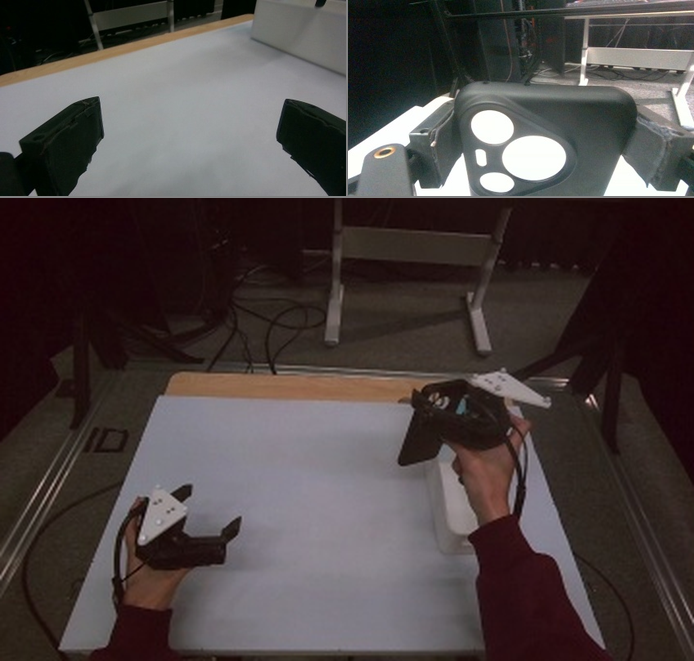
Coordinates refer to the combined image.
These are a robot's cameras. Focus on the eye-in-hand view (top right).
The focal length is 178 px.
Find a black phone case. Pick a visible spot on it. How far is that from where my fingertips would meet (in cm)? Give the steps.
Where the fingertips would meet: at (534, 108), depth ≈ 11.2 cm
Black phone case: at (544, 143), depth ≈ 8.0 cm
Forward = object depth − fingertip depth = 8.0 − 11.2 = -3.2 cm
Right of the fingertips ≈ 0.2 cm
Down from the fingertips ≈ 1.4 cm
Straight-line distance = √(forward² + right² + down²) = √((-3.2)² + 0.2² + 1.4²) = 3.5 cm
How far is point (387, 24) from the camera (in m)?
1.008
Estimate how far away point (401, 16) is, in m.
1.076
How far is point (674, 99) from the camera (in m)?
1.361
